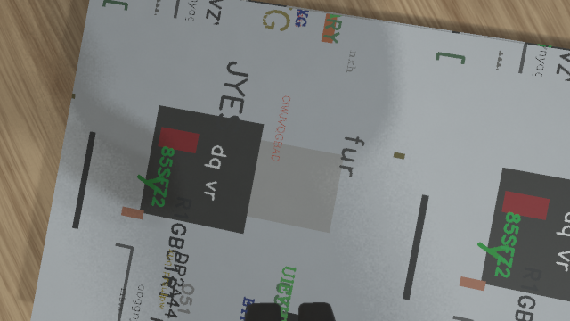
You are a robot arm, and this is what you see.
Distance, the book located at (307, 169) to the spot at pixel (338, 257)? Say it as you would aloud.
=> three centimetres
What's the distance from my viewpoint to the spot at pixel (460, 211)? Say it as you would aloud.
=> fifteen centimetres
What distance is the spot at pixel (565, 288) from the camera at? Say it as you would aloud.
=> fifteen centimetres
What's the z-distance of the spot at pixel (449, 159) from the camera? Say it as you would aloud.
=> fifteen centimetres
i need the depth for the book located at (307, 169)
Say it as you would aloud.
=> sixteen centimetres
Along the viewing direction, how far away is the spot at pixel (372, 164)? Say it as you would aloud.
=> sixteen centimetres
Estimate the true distance between the spot at pixel (460, 211) and the spot at pixel (127, 229). Say it as you would aloud.
=> twelve centimetres
If you stretched a string from the spot at pixel (449, 159) straight to the spot at pixel (512, 29), how long would it be? Say it as you would aloud.
=> six centimetres
